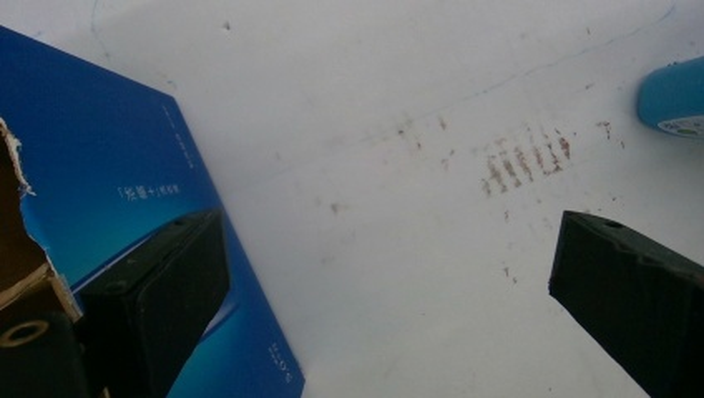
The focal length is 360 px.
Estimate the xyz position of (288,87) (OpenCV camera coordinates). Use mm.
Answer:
(-48, -84, 268)

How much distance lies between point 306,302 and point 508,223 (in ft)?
0.559

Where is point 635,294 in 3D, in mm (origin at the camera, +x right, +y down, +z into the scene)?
(54, 18, 68)

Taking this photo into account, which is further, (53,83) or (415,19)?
(415,19)

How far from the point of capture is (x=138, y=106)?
8.35 inches

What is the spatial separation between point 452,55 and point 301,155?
0.134 metres

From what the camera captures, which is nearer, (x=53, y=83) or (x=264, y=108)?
(x=53, y=83)

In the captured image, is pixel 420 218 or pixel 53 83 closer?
pixel 53 83

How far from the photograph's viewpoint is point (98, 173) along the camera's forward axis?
15.4cm

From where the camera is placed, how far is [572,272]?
8.6 centimetres

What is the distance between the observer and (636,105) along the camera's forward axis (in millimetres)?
268

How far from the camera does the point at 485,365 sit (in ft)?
0.957

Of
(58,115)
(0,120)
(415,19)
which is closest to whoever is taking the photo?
(0,120)

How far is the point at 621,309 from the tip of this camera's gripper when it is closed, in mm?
63

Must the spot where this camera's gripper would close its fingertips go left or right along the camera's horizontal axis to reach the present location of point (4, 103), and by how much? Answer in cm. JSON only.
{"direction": "left", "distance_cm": 12.8}

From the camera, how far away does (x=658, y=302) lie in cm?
6.3

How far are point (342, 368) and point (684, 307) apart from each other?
26.8 centimetres

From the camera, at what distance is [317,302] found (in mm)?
286

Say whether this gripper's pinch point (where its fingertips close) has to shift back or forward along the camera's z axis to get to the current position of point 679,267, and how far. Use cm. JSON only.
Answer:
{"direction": "back", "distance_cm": 5.3}

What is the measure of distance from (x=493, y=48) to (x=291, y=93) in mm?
153

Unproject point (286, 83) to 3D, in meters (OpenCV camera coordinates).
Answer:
(-0.049, -0.086, 0.268)

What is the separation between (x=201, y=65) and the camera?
267mm

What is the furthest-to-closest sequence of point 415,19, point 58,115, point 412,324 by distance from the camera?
point 412,324 → point 415,19 → point 58,115

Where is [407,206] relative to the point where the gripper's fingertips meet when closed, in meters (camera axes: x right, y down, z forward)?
(0.033, -0.002, 0.164)

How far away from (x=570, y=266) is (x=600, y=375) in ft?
0.936

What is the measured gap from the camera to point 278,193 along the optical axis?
0.908 feet

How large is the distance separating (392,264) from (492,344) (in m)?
0.105
